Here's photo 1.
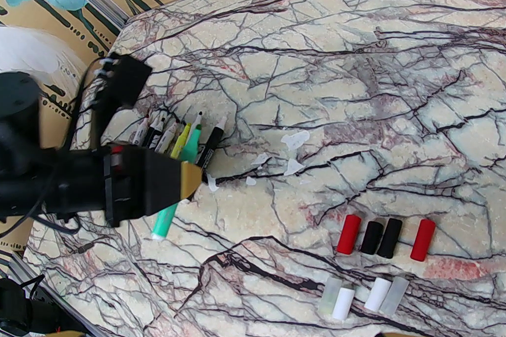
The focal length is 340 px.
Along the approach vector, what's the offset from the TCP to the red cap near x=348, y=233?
18.5 cm.
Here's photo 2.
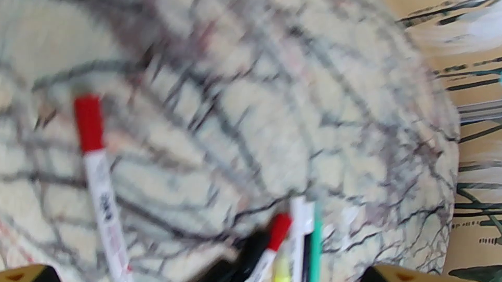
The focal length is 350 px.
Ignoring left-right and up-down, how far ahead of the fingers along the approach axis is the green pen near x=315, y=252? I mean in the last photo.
16.2 cm.
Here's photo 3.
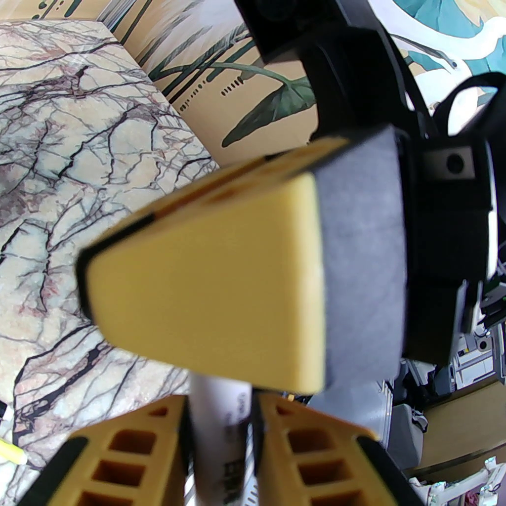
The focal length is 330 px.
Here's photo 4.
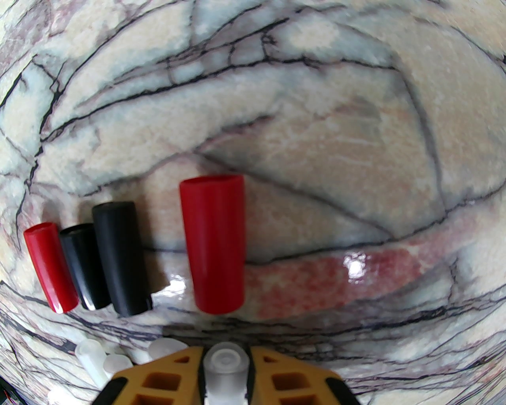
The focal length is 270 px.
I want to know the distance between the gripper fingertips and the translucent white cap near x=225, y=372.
1.5 cm.
